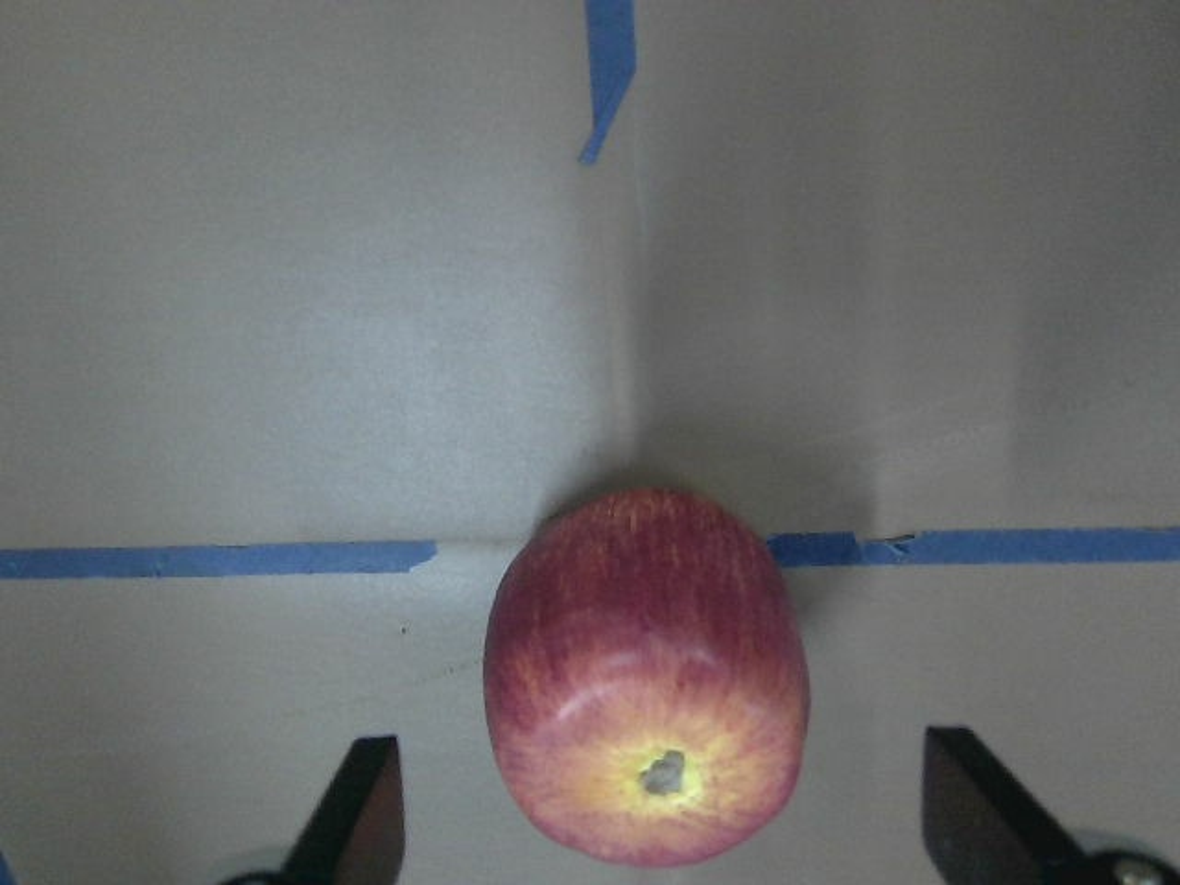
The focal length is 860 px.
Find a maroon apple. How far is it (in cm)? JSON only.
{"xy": [646, 668], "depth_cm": 17.1}
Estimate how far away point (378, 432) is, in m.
0.221
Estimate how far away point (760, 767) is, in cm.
17.2
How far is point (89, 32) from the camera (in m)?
0.191
